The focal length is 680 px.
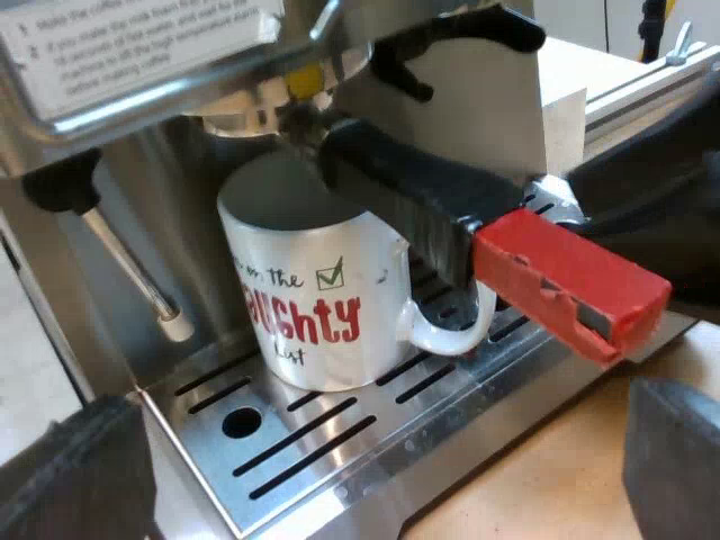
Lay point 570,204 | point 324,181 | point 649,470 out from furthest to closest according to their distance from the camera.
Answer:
point 570,204 → point 324,181 → point 649,470

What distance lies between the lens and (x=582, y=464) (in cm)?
34.8

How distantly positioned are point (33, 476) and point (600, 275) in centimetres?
12.4

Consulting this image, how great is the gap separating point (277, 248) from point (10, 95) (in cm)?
13.2

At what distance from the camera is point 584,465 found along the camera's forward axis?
1.141 feet

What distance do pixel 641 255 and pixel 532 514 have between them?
15.9cm

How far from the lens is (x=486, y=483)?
1.135 ft

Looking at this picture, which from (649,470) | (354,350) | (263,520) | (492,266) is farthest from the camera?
(354,350)

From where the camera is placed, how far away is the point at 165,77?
0.176 meters

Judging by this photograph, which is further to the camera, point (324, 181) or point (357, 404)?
point (357, 404)

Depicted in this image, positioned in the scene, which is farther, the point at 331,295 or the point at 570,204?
the point at 570,204

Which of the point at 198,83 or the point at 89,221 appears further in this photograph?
the point at 89,221

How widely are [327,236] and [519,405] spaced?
132 millimetres

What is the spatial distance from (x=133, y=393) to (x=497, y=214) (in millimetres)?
239

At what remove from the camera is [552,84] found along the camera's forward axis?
0.513 metres

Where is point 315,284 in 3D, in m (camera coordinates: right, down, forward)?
(-0.023, -0.001, 0.287)

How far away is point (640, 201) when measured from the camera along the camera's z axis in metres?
0.229

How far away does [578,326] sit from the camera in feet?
0.516

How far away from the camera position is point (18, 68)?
0.155m

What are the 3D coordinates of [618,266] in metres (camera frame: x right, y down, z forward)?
(0.059, -0.005, 0.161)

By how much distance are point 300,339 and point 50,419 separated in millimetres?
142

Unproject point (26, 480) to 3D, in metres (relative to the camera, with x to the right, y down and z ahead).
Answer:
(-0.044, 0.025, 0.089)

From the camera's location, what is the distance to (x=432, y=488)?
31.2 cm
